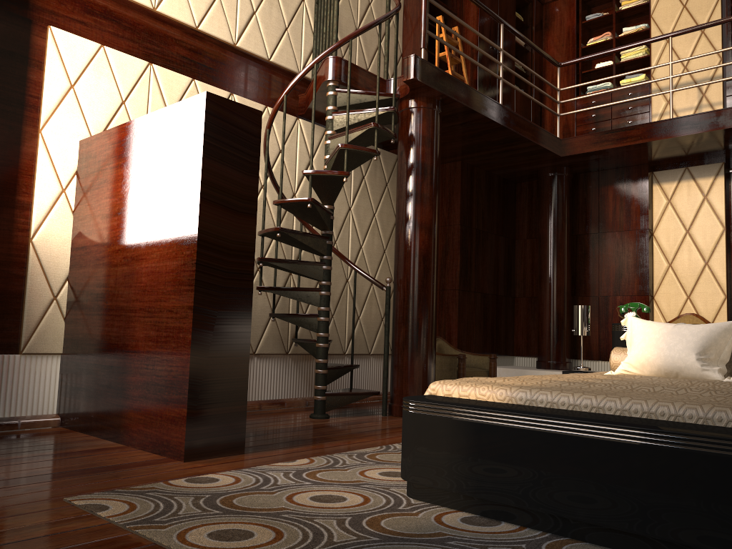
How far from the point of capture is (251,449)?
2.90 meters

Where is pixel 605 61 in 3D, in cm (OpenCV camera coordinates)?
(253, -225, 669)

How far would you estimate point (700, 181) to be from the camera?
5613 millimetres

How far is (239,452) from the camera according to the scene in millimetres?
2765

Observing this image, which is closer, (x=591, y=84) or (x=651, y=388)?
(x=651, y=388)

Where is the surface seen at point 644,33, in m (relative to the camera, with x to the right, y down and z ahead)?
(2.76, -2.38, 6.28)

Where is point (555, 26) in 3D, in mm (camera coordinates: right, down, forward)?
(2024, -2650, 6762)

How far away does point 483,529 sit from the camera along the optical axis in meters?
1.78

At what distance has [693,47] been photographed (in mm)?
5766

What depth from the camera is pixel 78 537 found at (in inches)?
63.5

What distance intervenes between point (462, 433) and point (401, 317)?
93.7 inches

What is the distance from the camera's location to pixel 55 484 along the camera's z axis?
7.01 ft

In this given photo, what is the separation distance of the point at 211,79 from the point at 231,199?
187cm

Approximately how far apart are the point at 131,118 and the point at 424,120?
1.92 m

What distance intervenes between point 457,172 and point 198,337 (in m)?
3.88

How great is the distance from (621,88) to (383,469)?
4332 millimetres

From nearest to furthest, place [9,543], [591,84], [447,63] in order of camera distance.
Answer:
1. [9,543]
2. [447,63]
3. [591,84]

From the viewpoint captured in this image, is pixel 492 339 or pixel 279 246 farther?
pixel 492 339

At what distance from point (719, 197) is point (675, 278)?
78cm

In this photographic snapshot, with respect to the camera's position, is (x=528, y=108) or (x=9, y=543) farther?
(x=528, y=108)

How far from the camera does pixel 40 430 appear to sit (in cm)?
320

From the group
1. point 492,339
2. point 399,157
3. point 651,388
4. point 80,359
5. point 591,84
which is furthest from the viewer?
point 591,84

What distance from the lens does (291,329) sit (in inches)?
182
